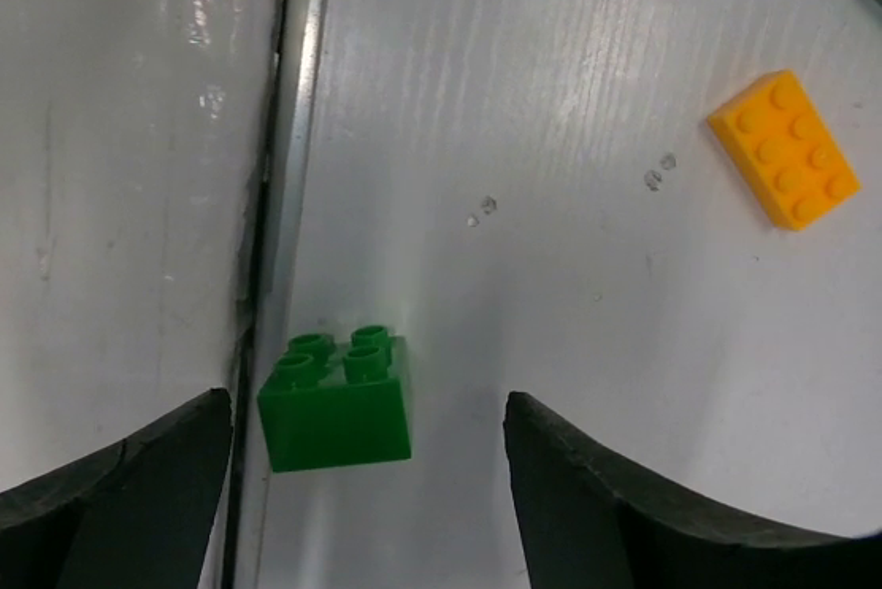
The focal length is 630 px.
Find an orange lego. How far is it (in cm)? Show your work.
Position in the image: (771, 129)
Edge pixels: (747, 91), (825, 212)
Apparent span = √((825 - 747)² + (212 - 91)²) = 144 px
Physical span ≈ 3.3 cm
Depth = focal length · physical span / apparent span = 630 · 3.3 / 144 = 14.4 cm
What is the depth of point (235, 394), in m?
0.169
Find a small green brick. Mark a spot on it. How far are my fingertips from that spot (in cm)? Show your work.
Where the fingertips would meet: pixel (364, 406), depth ≈ 14.9 cm
Small green brick: pixel (333, 399), depth ≈ 13.4 cm
Ahead = object depth - fingertip depth = 13.4 - 14.9 = -1.5 cm
Right of the fingertips ≈ -0.6 cm
Down from the fingertips ≈ -0.3 cm
Distance = √(ahead² + right² + down²) = √((-1.5)² + (-0.6)² + (-0.3)²) = 1.6 cm
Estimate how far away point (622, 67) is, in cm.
14.1
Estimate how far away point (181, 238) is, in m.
0.154
